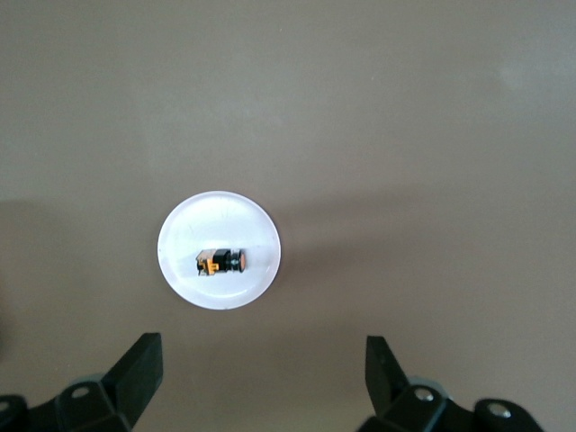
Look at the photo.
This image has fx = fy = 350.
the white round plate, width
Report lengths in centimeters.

18.4 cm

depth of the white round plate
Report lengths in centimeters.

53.5 cm

